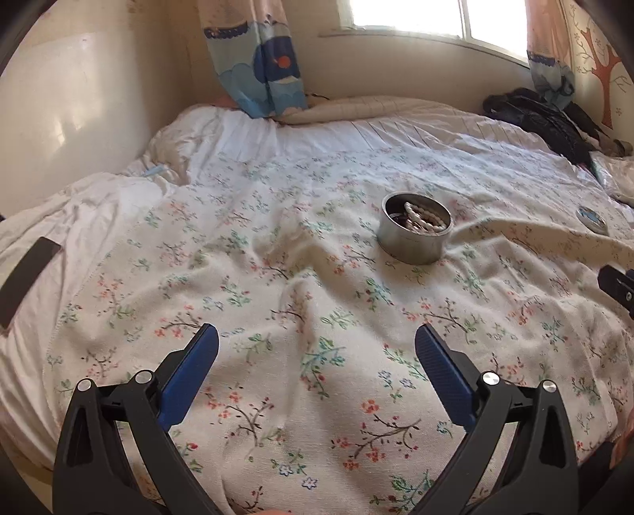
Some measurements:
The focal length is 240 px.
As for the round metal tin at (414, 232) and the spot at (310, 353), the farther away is the round metal tin at (414, 232).
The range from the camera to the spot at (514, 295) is 9 inches.
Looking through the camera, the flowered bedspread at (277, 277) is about 12 inches away.
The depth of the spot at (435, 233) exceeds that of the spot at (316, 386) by 5 inches.
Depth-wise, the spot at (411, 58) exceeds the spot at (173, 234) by 18 inches.
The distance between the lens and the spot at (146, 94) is 24 inches.
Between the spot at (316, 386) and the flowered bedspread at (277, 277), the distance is 7 inches.
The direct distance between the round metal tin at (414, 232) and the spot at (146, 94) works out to 41 inches.
